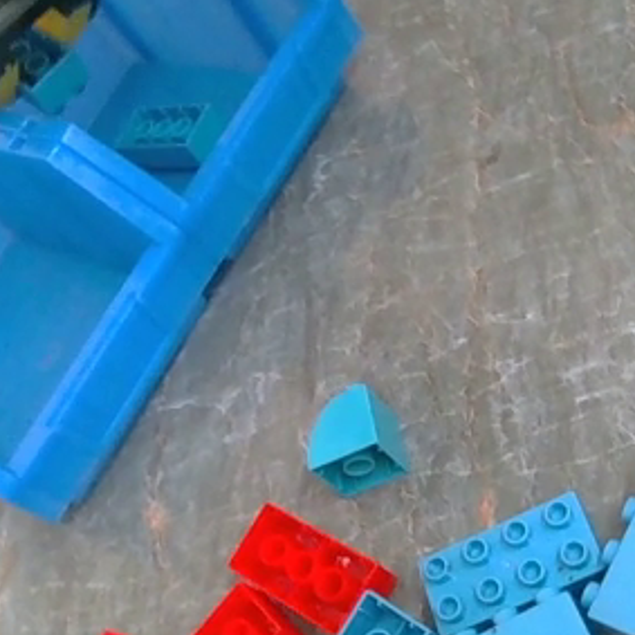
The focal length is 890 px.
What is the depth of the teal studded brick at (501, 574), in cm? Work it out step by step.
Physical size ≈ 6.2 cm
Opposite edges: (431, 607), (592, 534)
Size in the image = √((592 − 431)² + (607 − 534)²) = 177 px
Depth = focal length × physical size ÷ size in the image = 890 × 6.2 ÷ 177 = 31.2 cm
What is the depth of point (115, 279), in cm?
52.2
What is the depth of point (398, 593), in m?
0.35
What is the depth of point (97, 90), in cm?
59.7
